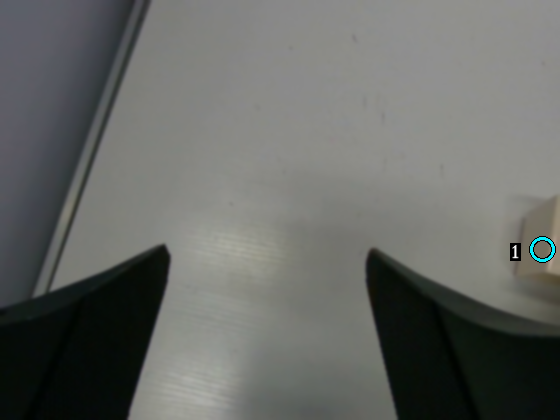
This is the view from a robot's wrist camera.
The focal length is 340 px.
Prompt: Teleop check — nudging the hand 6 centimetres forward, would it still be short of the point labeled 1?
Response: yes

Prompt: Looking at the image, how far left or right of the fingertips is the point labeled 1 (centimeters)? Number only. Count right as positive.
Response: 26.0

